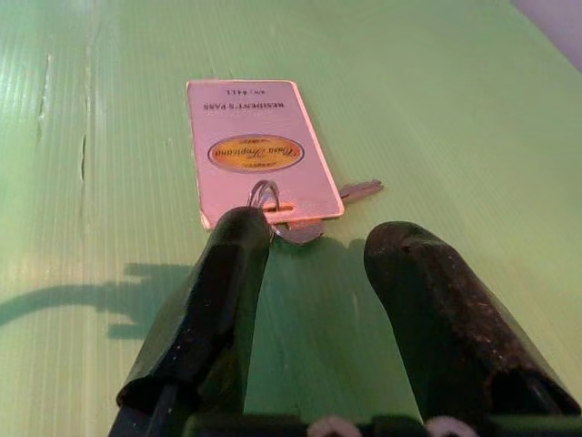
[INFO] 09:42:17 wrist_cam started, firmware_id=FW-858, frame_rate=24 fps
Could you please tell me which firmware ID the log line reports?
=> The log line reports the firmware ID FW-858.
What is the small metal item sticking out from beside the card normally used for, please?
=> Opening a lock.
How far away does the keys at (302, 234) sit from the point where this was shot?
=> 5.0 inches
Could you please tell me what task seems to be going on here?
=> The gripper seems to be reaching to pick up, or having just put down, the tagged item in front of it.
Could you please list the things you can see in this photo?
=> A key on a metal ring with a pink resident's pass, two dark gripper fingers, and a green surface are in view.
